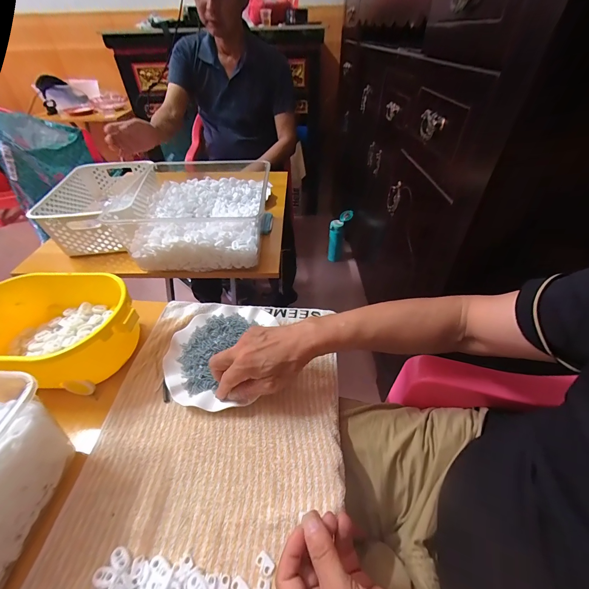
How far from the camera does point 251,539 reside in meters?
0.299

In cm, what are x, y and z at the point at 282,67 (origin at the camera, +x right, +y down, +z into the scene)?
(-4.4, -83.5, 105.8)

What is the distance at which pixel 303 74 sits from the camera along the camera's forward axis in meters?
1.324

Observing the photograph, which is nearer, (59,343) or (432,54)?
(59,343)

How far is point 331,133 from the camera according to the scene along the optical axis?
136.9 centimetres

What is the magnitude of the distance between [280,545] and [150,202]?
694 mm

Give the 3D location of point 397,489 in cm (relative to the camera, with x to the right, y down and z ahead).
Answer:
(13.6, 25.8, 38.0)

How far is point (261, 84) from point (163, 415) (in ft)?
3.735

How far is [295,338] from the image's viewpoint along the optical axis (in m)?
0.370

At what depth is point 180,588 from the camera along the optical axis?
0.266m

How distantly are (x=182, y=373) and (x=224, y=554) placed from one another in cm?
21.9

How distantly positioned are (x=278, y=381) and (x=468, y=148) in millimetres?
508

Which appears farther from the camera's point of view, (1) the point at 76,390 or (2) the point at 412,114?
(2) the point at 412,114

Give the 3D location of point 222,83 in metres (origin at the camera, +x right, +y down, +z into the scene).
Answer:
(-0.265, -0.781, 1.064)

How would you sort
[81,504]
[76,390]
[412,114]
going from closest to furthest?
1. [81,504]
2. [76,390]
3. [412,114]

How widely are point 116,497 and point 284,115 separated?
127.1cm

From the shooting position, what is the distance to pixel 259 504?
1.049 feet

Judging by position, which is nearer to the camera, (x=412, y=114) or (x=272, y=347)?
(x=272, y=347)

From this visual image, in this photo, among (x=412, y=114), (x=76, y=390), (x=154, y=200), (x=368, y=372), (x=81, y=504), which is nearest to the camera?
(x=81, y=504)

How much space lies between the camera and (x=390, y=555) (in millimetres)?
367

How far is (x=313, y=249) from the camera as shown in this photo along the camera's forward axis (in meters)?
1.451

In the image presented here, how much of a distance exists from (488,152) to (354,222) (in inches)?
35.35

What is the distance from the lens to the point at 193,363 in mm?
437
